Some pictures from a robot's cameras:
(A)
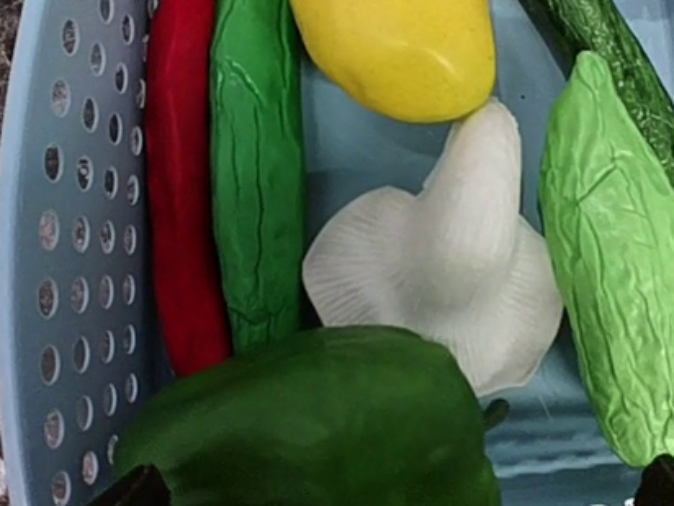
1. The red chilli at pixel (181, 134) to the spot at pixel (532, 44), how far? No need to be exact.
5 inches.
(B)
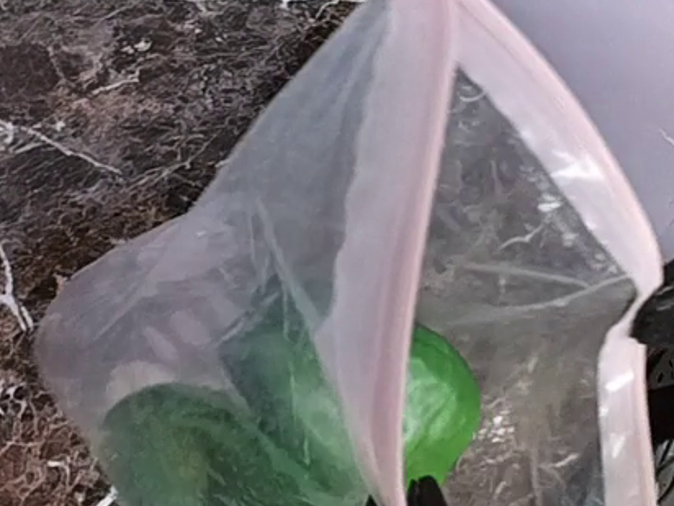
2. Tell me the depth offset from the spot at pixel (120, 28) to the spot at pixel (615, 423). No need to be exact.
-12 inches.
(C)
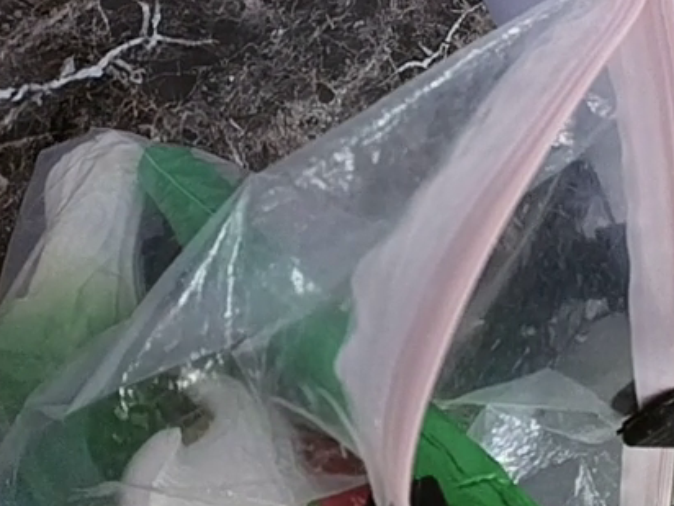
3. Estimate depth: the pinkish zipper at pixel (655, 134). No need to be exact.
3 inches.
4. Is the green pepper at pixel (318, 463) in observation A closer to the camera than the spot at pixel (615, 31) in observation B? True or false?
True.
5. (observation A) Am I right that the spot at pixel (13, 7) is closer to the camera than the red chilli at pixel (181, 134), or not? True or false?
False.
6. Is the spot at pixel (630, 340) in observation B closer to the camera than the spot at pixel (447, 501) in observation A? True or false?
False.
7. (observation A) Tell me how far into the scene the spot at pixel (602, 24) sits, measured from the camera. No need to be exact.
6 inches.
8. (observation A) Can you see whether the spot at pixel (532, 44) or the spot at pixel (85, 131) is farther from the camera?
The spot at pixel (532, 44).
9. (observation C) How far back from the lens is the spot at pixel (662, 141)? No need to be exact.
3 inches.
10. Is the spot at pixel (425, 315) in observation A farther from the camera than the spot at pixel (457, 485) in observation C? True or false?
True.
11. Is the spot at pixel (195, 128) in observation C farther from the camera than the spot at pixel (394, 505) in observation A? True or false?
True.
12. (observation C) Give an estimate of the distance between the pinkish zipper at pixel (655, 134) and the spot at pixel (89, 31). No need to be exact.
12 inches.
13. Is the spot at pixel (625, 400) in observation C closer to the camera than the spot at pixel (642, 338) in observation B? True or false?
True.
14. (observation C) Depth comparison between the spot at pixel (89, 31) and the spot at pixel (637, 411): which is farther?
The spot at pixel (89, 31).
